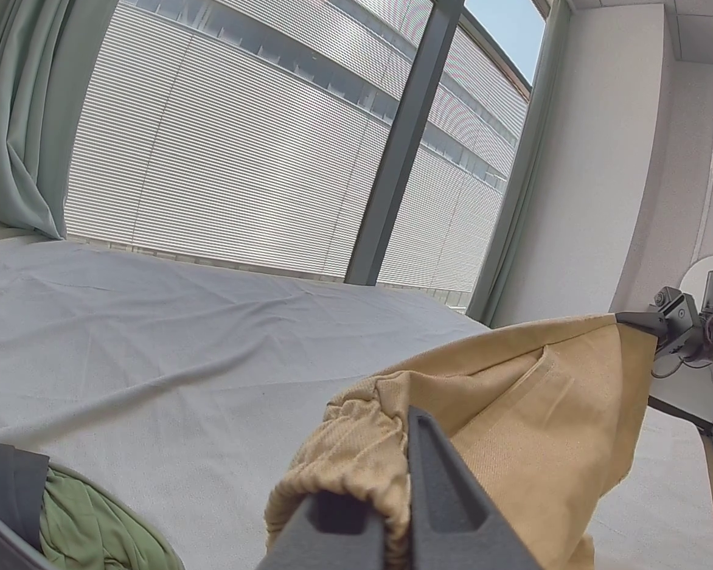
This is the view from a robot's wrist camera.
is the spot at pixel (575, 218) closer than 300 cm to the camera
yes

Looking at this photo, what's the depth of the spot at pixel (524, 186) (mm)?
Roughly 1900 mm from the viewpoint.

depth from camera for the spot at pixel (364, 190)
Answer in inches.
59.0 in, roughly.

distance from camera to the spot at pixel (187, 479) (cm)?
That's 31.1 cm.

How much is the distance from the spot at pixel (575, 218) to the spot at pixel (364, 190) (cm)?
About 141.3 cm.

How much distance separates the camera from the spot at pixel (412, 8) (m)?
Depth: 1.253 m.

